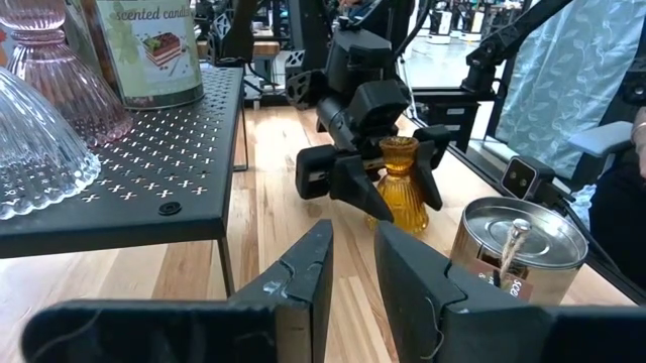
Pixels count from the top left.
> How far is the spot at pixel 324,20 from where the picture was taken? Use a full sentence.
From the lens, the spot at pixel 324,20 is about 0.390 m away.
> How far is the spot at pixel 305,288 from where the picture was taken? Use a full sentence.
From the lens, the spot at pixel 305,288 is about 0.063 m away.
> How far is the spot at pixel 397,94 from where the picture was taken? Use a full sentence.
From the lens, the spot at pixel 397,94 is about 0.342 m away.
> How far is the spot at pixel 545,80 from where the picture was taken? Use a full sentence.
From the lens, the spot at pixel 545,80 is about 1.726 m away.
> How far is the spot at pixel 551,277 from where the picture was taken? Use a full sentence.
From the lens, the spot at pixel 551,277 is about 0.194 m away.
> How far is the spot at pixel 563,125 from where the picture was taken? Use a full sentence.
From the lens, the spot at pixel 563,125 is about 1.622 m away.
> The spot at pixel 196,237 is how far from the camera? Use a full sentence.
From the lens, the spot at pixel 196,237 is about 0.145 m away.
